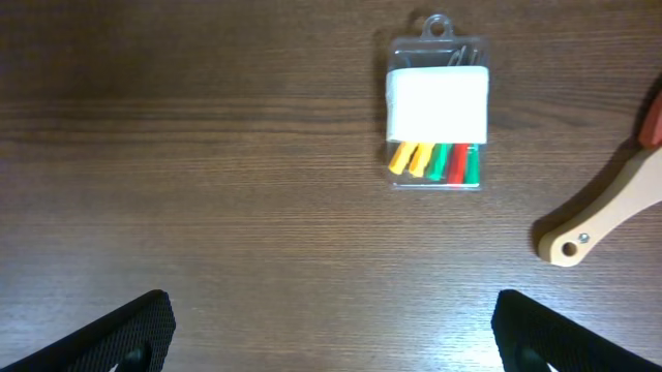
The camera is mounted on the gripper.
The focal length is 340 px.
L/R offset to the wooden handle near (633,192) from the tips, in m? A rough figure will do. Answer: 0.22 metres to the right
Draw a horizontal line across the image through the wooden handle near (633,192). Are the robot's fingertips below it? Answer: Yes
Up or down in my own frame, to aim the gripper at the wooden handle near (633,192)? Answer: Down
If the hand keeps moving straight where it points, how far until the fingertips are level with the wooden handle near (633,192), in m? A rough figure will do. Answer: Roughly 0.15 metres
